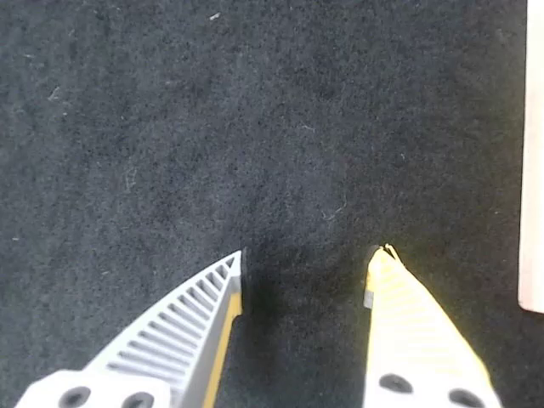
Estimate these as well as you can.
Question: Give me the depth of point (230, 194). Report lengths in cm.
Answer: Maybe 13.3 centimetres.

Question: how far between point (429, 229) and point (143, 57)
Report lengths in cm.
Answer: Approximately 11.6 centimetres.

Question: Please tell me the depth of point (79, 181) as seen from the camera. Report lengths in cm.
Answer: Maybe 13.5 centimetres.

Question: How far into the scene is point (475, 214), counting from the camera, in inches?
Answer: Maybe 5.2 inches.

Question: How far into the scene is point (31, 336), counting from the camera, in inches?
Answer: 5.2 inches, roughly.

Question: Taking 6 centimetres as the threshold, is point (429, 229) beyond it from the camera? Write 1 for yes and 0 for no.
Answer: 1

